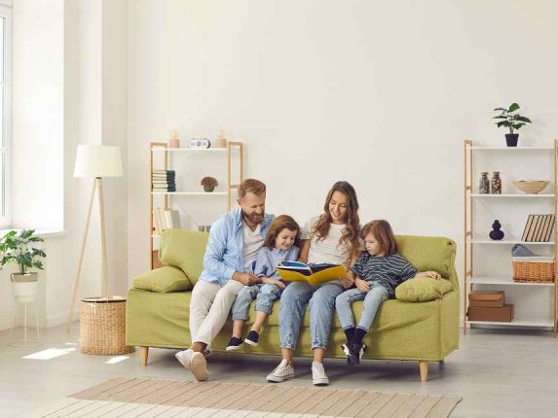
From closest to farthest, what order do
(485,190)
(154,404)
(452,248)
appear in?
(154,404), (452,248), (485,190)

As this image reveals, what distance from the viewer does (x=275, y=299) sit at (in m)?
5.35

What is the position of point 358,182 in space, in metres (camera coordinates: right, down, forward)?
(0.59, -0.20, 7.34)

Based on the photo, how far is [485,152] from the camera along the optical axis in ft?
23.2

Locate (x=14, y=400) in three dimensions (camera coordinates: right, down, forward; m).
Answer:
(-1.27, 0.92, 4.71)

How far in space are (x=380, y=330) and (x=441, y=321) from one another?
0.32 m

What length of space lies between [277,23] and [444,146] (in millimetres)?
1588

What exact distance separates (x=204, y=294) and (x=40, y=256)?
6.23 ft

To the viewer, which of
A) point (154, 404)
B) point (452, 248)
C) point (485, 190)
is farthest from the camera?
point (485, 190)

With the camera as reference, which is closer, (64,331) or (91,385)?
(91,385)

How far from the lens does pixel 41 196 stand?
24.2 ft

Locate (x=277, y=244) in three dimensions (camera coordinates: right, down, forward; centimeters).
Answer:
(-1, 20, 557)

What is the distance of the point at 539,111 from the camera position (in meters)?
6.98

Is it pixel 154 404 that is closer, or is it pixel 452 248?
pixel 154 404

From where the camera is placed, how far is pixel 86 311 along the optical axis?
5955 millimetres

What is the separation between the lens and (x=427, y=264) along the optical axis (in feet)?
18.2

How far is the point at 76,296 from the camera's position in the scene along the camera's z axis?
743 cm

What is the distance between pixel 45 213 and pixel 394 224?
261 cm

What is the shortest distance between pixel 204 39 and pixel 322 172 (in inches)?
56.2

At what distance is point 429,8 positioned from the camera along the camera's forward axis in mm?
7166

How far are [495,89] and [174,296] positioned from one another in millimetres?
2931

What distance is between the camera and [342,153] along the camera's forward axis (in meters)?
7.38
